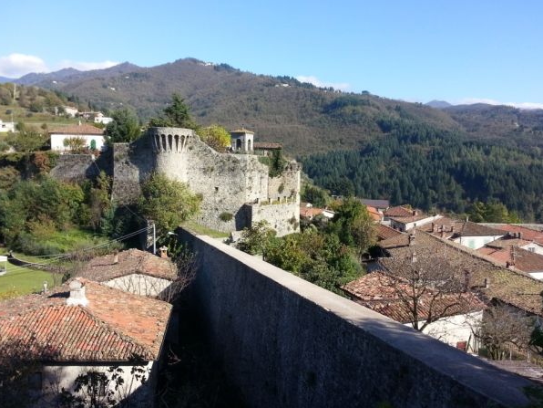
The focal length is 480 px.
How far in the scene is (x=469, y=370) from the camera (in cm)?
465

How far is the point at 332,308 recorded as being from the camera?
6.74 m

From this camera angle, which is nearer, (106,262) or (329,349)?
(329,349)

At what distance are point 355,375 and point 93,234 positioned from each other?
22.9 meters

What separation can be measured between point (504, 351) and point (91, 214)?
2176 cm

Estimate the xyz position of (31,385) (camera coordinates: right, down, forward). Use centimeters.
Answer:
(-308, 233, 620)

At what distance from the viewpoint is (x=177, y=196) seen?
2366 cm

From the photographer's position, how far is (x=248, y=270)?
33.0ft

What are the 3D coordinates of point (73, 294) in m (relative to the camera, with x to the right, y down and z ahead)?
(-4.21, 1.92, 10.27)

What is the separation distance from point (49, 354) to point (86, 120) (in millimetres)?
63673

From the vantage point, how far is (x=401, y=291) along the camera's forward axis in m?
12.8

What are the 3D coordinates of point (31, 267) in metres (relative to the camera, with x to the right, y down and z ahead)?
(-12.19, 3.24, 24.52)

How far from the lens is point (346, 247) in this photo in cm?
2289

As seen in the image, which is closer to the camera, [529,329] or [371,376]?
[371,376]

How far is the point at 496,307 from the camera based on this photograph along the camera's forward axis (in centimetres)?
1482

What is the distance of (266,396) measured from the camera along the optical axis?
8535 millimetres

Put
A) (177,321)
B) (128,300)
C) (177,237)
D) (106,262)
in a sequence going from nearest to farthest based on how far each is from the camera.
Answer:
1. (128,300)
2. (177,321)
3. (106,262)
4. (177,237)

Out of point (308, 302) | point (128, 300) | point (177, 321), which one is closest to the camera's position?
point (308, 302)

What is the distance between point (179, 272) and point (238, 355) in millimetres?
5661

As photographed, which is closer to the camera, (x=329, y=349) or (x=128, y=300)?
(x=329, y=349)

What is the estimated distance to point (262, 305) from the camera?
898 cm

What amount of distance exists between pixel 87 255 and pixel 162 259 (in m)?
7.77

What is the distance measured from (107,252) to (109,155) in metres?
6.52
